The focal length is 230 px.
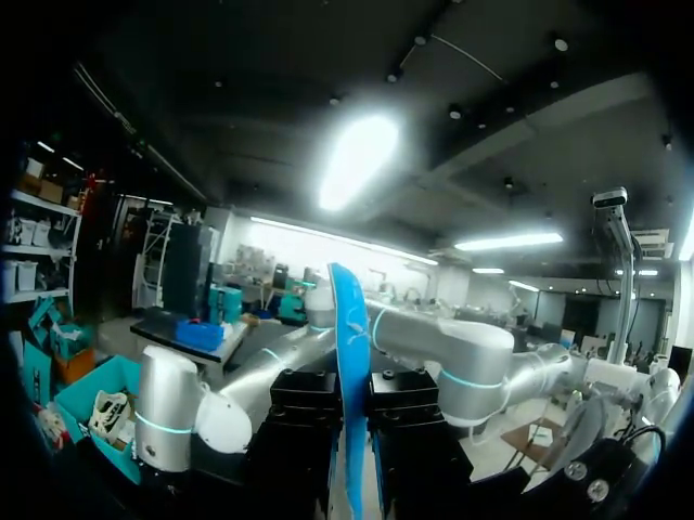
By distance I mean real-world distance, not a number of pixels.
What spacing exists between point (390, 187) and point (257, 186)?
132.87 inches

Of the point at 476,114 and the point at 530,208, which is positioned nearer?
the point at 476,114

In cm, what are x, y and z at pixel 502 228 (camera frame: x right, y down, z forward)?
(318.8, -83.8, 412.7)

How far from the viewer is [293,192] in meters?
5.083

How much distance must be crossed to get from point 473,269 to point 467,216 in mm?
2218

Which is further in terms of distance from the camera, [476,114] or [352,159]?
[352,159]

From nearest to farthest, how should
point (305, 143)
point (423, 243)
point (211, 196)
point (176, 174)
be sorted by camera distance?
point (305, 143) < point (176, 174) < point (211, 196) < point (423, 243)

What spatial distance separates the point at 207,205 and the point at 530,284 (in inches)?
384.18

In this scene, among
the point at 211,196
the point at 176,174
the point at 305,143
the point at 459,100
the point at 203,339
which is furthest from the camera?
the point at 211,196

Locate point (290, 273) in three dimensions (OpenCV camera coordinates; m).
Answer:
(-1.707, 0.173, 5.992)

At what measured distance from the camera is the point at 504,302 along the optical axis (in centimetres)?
568.5

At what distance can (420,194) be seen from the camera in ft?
12.840

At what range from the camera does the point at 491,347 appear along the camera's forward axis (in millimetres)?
302

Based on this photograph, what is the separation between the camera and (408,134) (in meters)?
2.477

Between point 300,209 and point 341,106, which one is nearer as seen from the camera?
point 341,106

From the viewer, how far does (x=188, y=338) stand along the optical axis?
3.729 feet

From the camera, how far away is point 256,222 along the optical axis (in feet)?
19.359

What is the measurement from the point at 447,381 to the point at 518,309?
6615 mm

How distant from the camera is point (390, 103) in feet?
6.533

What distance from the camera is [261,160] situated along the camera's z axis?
3760 millimetres

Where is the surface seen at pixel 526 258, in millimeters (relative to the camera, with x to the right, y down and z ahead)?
(4651, -235, 4907)

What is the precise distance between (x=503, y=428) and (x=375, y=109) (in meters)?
3.889

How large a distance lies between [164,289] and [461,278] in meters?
6.396
